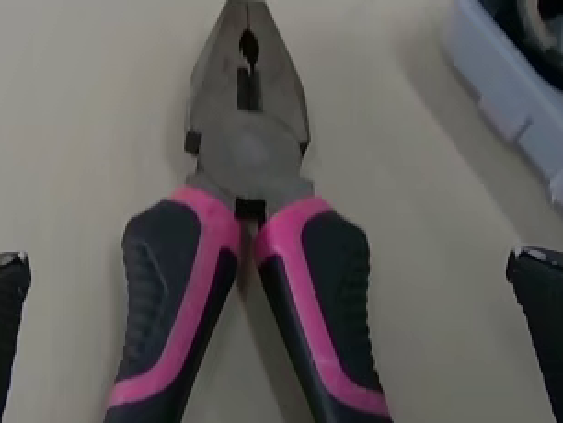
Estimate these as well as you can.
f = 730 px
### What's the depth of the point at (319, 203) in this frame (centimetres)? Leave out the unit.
14.7

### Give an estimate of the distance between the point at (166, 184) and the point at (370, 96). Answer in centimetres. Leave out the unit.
5.7

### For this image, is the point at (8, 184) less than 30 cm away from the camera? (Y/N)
Y

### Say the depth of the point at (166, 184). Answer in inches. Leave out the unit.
6.4

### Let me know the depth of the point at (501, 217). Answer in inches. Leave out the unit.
6.7

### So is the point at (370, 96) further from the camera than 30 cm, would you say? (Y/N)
N

